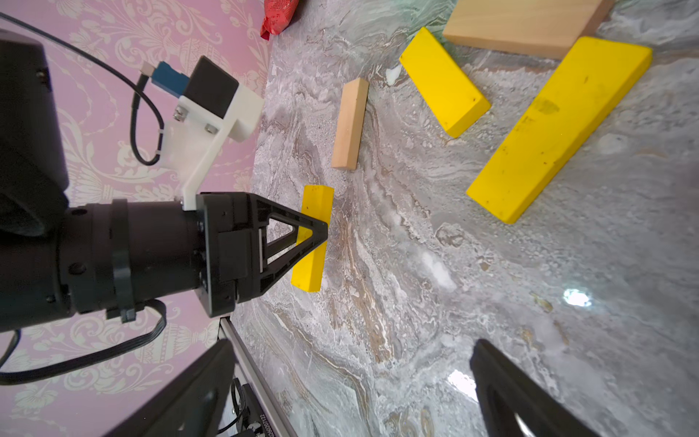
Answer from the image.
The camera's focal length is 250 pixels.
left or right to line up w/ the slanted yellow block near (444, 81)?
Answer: Right.
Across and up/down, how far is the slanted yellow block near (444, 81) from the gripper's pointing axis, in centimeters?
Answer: 6.8 cm to the right / 8.9 cm up.
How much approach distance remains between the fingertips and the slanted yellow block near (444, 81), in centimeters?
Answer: Approximately 14.0 cm.
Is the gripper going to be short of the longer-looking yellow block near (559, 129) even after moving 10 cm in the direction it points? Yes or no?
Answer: No.
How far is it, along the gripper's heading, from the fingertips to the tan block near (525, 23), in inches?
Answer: Approximately 4.5 in.
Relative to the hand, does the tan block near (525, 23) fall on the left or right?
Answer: Right.
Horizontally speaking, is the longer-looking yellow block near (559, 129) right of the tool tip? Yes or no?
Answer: Yes.
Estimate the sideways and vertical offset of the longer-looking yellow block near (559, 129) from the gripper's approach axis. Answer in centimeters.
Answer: 10.7 cm to the right / 6.8 cm up.
